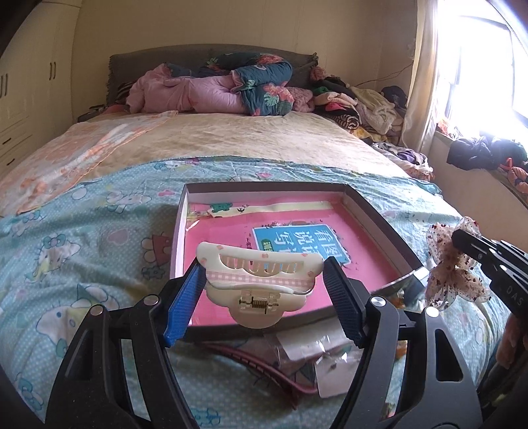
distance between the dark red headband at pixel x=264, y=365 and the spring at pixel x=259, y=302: 3.0 in
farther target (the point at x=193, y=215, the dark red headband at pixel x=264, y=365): The point at x=193, y=215
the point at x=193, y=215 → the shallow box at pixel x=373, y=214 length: 11.6 in
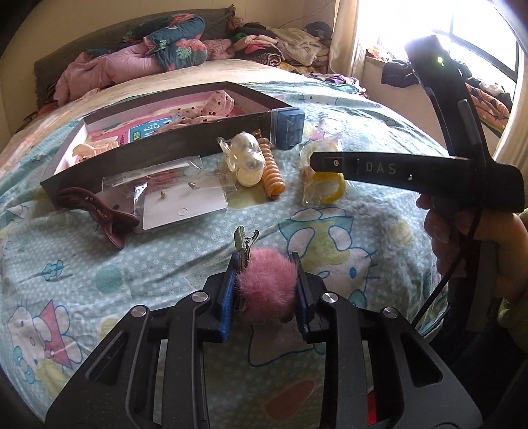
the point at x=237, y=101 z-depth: 13.4 in
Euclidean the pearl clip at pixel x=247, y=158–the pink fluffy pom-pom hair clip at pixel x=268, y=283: 4.1 in
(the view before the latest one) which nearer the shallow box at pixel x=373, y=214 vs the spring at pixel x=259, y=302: The spring
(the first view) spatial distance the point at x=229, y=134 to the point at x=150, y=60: 65.4 in
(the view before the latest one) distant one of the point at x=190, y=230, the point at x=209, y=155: The point at x=209, y=155
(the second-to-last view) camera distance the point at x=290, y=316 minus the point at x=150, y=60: -46.7 in
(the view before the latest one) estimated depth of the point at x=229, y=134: 27.1 in
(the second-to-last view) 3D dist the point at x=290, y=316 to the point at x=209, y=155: 17.1 in
